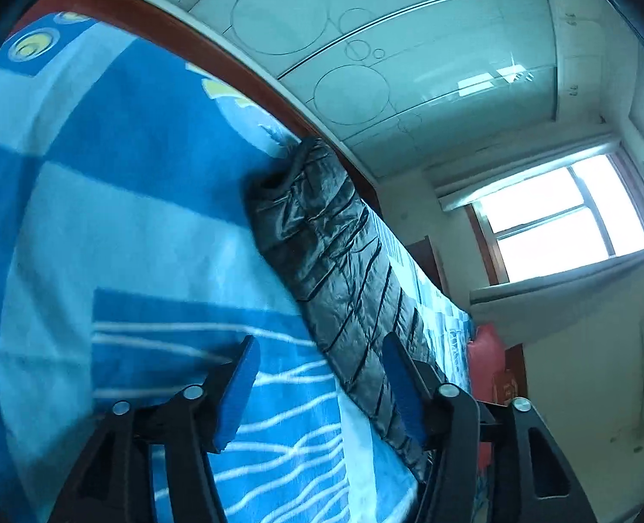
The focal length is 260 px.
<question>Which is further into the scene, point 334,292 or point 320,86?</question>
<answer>Point 320,86</answer>
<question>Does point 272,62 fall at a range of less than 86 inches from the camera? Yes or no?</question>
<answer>Yes</answer>
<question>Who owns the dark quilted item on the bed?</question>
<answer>The photo doesn't show who owns it, so I can't tell.</answer>
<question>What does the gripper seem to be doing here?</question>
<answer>It seems to be handling a dark quilted item lying on a bed, perhaps to pick it up or fold it.</answer>
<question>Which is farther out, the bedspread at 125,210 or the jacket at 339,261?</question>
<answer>The jacket</answer>
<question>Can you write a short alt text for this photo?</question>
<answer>A two-fingered gripper over a blue patterned bedspread with a dark quilted item on it, in a room with a bright window.</answer>
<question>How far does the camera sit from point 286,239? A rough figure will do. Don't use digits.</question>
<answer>Six inches</answer>
